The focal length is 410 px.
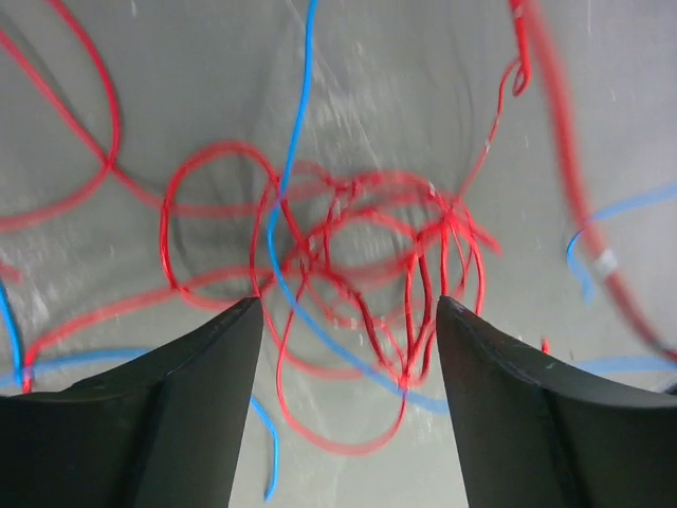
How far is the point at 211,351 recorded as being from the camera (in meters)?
0.096

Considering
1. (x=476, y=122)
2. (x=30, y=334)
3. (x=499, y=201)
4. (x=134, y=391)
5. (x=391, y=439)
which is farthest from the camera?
(x=391, y=439)

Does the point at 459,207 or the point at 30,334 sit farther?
the point at 459,207

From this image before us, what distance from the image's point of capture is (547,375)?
0.078m

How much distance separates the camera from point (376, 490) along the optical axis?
255mm

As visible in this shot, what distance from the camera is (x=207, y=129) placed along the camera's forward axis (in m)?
0.146

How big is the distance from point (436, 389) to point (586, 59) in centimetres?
19.0

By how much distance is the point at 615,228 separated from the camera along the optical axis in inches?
9.87

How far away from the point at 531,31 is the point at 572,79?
0.119 feet

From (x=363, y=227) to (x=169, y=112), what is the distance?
0.292ft

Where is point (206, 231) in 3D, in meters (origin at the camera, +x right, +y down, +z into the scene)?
(-0.053, -0.009, 0.159)

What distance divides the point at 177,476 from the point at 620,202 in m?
0.268

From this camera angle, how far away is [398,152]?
17.8 centimetres

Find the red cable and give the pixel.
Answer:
[349,254]

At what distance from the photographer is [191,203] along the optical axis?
0.153 meters

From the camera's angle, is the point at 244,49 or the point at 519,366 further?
the point at 244,49

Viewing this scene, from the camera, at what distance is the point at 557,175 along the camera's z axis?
0.217 metres

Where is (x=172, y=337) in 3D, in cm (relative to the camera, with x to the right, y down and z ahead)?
(-7.0, 3.4, 16.9)
